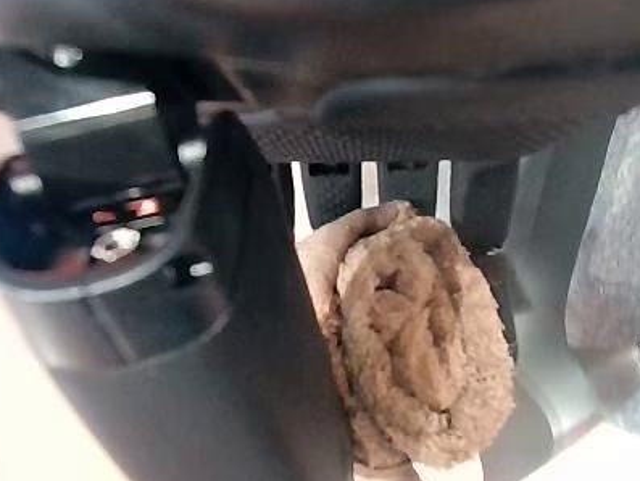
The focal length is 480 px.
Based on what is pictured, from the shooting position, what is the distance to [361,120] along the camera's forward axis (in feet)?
0.213

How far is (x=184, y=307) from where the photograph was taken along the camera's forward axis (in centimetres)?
6.1

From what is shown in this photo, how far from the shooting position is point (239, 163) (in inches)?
2.59

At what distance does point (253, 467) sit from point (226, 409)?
14 millimetres

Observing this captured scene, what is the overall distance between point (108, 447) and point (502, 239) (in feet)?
0.284

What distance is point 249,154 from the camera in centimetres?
6.8

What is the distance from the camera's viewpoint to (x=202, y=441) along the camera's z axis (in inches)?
2.79

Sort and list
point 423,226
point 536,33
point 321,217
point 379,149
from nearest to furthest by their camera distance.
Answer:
point 536,33
point 379,149
point 423,226
point 321,217

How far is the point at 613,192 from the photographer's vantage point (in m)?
0.610

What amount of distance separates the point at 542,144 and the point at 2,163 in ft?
0.234

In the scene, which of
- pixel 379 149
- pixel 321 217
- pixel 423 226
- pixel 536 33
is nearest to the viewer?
pixel 536 33

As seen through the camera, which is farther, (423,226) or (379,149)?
(423,226)

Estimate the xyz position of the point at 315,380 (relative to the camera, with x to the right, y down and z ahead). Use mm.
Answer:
(-1, 24, 82)

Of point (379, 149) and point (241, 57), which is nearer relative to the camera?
point (241, 57)

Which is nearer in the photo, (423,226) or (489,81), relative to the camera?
(489,81)

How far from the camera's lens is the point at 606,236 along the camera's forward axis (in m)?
0.622

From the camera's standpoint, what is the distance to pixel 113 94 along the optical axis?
5.8 cm

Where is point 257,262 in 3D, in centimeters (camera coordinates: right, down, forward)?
(-0.9, 0.3, 6.8)

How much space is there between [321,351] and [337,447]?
2.2cm

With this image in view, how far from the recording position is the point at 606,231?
0.621 meters

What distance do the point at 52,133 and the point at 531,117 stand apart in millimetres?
58

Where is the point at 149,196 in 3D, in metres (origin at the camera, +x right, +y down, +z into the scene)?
(-0.021, -0.005, 0.064)
